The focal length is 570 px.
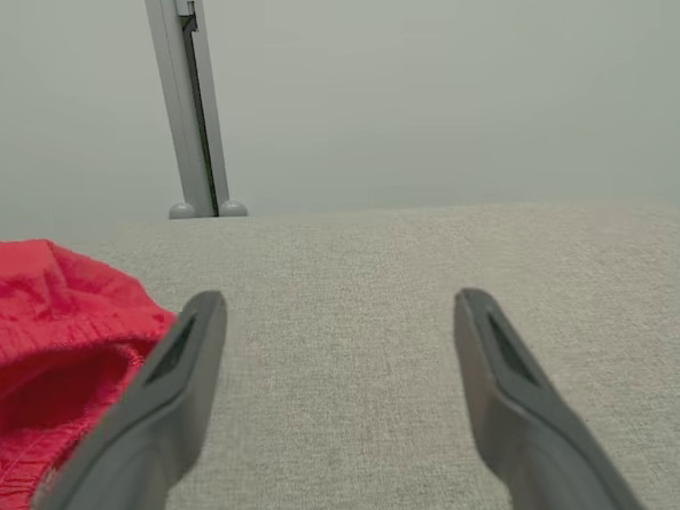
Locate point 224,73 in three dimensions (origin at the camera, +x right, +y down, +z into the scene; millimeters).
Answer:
(-152, -237, 741)

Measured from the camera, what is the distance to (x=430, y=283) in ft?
1.177

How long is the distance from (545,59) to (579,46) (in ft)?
0.151

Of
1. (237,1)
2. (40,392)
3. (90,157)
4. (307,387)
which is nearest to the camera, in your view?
(40,392)

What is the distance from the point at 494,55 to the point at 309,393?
62.1 centimetres

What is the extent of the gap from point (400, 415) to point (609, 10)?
68.8 centimetres

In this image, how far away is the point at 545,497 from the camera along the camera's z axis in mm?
68

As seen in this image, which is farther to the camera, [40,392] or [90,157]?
[90,157]

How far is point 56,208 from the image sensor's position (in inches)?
32.09

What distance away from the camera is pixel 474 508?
0.217m

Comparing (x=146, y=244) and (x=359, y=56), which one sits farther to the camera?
(x=359, y=56)

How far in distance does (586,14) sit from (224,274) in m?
0.621

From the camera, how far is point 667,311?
0.333 m

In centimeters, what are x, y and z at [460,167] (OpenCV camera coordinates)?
(17.4, -12.6, 82.5)

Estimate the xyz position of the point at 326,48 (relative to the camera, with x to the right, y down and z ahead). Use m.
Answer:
(-0.018, -0.266, 0.733)

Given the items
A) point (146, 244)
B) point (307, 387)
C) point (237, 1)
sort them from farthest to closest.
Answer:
1. point (237, 1)
2. point (146, 244)
3. point (307, 387)

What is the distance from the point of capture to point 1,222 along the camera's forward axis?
0.820 metres

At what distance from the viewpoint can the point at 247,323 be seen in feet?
1.055

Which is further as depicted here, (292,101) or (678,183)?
(678,183)

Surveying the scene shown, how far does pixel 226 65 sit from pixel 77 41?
7.43 inches

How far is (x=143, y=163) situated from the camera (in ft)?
2.601

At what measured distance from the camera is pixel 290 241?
424mm

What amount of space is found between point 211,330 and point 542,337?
25.1cm
